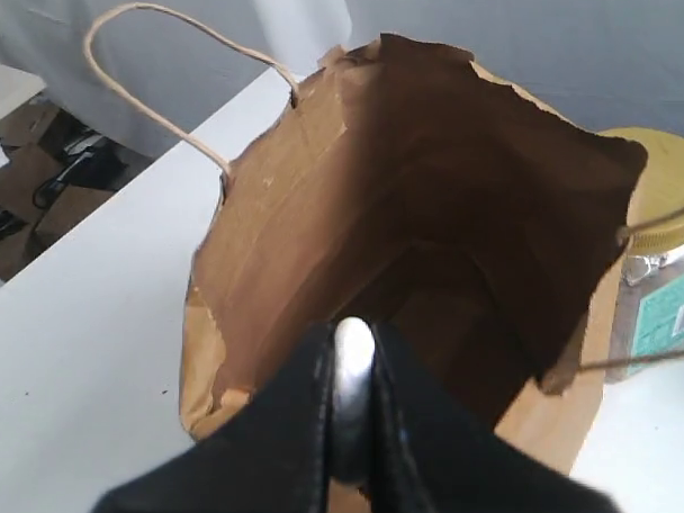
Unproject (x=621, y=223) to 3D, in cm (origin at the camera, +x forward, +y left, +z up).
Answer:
(25.7, -12.9, 1.5)

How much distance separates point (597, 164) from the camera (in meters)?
0.26

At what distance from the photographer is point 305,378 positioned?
0.09 meters

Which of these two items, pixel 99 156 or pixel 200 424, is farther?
pixel 99 156

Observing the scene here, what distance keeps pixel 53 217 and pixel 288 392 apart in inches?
89.02

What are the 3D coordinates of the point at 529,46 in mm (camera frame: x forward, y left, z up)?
(806, -274, 307)

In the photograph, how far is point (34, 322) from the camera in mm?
643

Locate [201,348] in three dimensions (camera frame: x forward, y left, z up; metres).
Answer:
(0.228, 0.057, -0.037)

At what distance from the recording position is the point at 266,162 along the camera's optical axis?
29.7cm

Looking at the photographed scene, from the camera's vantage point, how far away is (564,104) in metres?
0.84

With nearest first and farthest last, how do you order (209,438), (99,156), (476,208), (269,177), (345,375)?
(209,438)
(345,375)
(269,177)
(476,208)
(99,156)

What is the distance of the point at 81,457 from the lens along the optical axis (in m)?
0.51

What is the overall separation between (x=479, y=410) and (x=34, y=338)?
0.49 m

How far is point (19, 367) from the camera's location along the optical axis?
60.3 cm

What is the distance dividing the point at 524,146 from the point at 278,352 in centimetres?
20.8

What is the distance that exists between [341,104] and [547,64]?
58.5 centimetres

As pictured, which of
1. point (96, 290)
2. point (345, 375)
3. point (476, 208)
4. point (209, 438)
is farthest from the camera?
point (96, 290)

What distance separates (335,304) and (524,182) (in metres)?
0.18

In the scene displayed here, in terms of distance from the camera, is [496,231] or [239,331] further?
[496,231]

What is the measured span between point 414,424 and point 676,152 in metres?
0.34

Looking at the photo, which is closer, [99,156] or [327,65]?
[327,65]

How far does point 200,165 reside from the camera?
2.499 ft

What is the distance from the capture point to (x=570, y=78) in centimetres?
80.2
